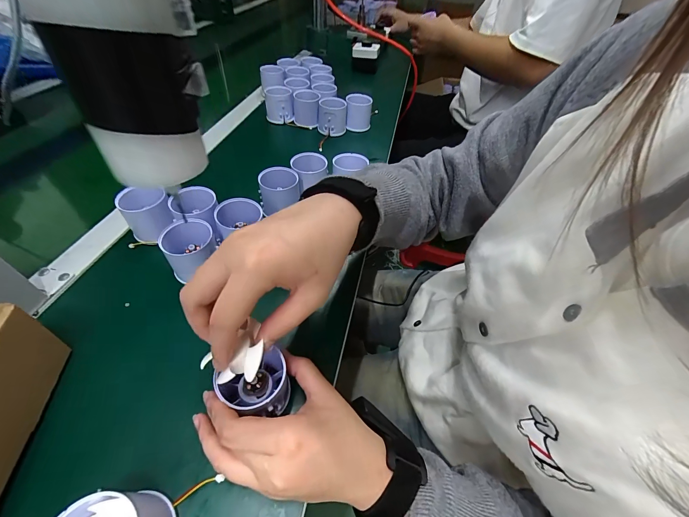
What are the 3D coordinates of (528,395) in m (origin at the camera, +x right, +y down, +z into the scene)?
(0.128, 0.096, 0.207)

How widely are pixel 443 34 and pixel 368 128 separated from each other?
0.448 meters

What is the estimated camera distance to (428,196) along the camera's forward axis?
0.316m

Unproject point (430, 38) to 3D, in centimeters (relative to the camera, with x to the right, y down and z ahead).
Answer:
(23.0, -59.1, 79.5)

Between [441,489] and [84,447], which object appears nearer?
[441,489]

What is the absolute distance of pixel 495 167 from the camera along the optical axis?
261mm

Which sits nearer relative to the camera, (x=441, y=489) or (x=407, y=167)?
(x=441, y=489)

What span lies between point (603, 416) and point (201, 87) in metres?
0.302

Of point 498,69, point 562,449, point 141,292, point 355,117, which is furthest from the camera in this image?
point 498,69

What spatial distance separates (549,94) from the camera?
222 millimetres

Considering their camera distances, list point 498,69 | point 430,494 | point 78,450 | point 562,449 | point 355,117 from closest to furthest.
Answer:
point 562,449 → point 430,494 → point 78,450 → point 355,117 → point 498,69

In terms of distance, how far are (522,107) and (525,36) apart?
57.4 centimetres

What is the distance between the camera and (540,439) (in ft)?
0.650

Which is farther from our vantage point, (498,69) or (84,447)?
(498,69)

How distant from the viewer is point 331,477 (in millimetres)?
194

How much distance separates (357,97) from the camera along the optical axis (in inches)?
22.78

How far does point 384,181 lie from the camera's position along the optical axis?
0.950 feet

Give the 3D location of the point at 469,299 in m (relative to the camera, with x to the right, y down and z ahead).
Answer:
(0.114, 0.037, 0.271)

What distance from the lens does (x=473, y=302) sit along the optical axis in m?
0.268

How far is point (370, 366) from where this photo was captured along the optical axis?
503 mm

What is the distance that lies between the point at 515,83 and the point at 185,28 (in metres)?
0.885

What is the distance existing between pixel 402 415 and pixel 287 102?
1.894ft

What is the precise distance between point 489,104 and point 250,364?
3.040ft
